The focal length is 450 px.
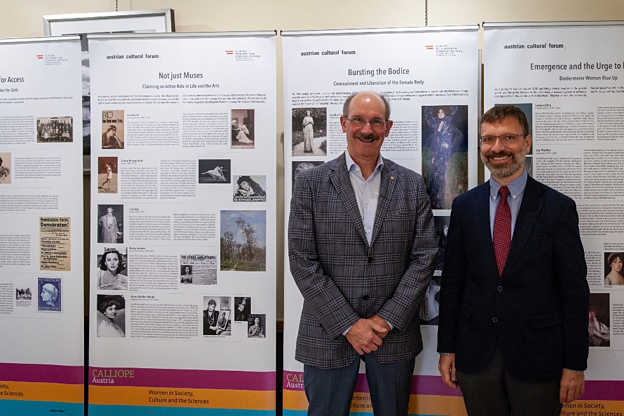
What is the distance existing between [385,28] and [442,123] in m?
0.60

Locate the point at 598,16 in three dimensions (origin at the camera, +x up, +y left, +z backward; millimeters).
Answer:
(1146, -1717, -2713)

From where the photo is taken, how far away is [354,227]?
76.7 inches

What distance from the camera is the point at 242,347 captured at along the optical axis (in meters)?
2.57

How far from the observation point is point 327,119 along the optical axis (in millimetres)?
2508

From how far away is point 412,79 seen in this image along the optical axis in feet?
8.09

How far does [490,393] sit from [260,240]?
4.51 feet

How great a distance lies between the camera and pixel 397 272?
1.98m

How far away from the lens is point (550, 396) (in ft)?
5.98

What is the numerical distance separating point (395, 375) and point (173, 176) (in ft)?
5.26

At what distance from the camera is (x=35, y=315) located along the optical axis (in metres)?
2.73

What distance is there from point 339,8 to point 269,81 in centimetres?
72

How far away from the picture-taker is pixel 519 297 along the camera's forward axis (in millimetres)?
1813

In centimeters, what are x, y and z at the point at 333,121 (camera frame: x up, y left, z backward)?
(48, -12, -251)

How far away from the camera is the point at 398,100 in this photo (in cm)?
248

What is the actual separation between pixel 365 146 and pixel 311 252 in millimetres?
524

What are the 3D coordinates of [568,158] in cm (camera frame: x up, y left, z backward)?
(26, -137, -242)

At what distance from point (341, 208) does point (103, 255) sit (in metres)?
1.52
